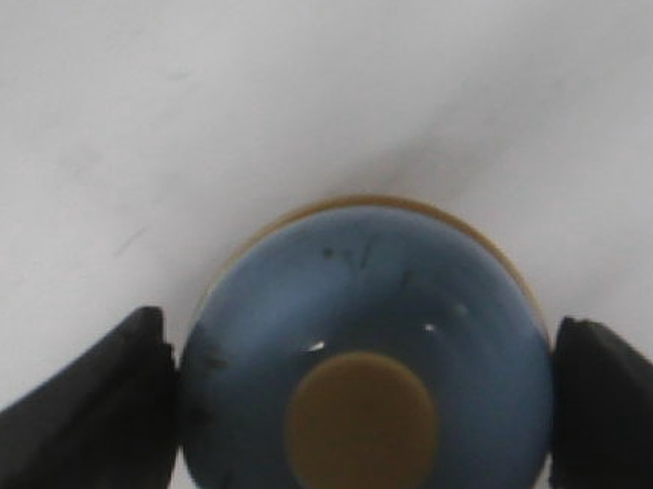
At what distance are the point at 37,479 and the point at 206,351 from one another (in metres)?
0.03

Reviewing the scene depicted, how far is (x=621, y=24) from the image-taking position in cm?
18.0

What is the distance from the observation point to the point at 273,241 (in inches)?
4.29

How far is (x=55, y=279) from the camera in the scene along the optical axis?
18.5 centimetres

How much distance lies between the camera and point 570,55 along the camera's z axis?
0.18 m

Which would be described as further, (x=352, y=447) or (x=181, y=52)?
(x=181, y=52)

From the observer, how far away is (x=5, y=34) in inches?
7.26

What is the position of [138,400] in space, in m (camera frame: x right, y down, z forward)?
(-0.024, 0.020, 0.100)

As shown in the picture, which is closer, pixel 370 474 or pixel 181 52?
pixel 370 474

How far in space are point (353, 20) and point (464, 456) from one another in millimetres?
118

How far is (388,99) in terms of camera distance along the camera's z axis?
18.0 cm

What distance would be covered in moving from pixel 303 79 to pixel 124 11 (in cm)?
4.7

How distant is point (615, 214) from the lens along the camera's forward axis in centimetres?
18.0

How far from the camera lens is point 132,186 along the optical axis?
0.18 metres

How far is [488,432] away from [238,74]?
11.5 centimetres

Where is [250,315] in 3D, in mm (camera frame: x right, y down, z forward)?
(-10, 10, 103)

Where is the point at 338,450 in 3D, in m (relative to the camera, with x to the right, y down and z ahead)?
(0.002, 0.026, 0.097)

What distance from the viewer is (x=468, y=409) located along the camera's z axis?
99 millimetres

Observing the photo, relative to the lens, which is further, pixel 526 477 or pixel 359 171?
pixel 359 171

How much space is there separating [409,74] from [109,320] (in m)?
0.09

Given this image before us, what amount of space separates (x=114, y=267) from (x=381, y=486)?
0.355ft
